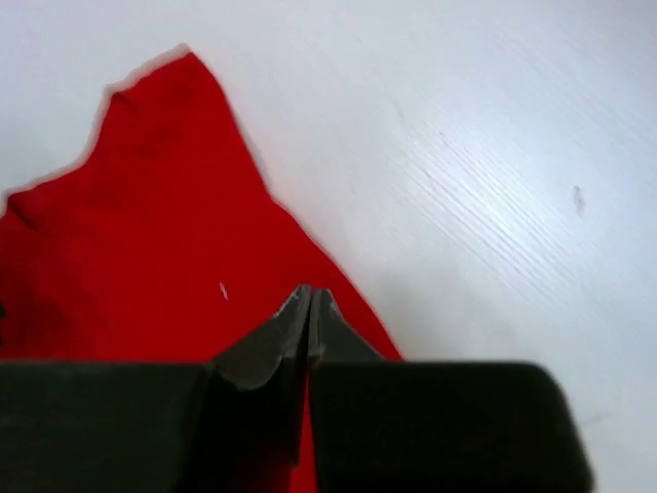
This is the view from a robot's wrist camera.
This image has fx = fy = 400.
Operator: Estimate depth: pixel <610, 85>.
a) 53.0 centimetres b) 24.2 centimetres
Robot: b
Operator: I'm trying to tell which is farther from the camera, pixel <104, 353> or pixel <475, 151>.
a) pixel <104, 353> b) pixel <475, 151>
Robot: a
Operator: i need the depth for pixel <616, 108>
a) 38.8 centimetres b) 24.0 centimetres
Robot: b
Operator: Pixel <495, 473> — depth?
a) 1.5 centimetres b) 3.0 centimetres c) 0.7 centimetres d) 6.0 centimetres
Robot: b
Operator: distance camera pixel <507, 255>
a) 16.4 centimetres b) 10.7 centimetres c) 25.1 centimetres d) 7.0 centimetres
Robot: c
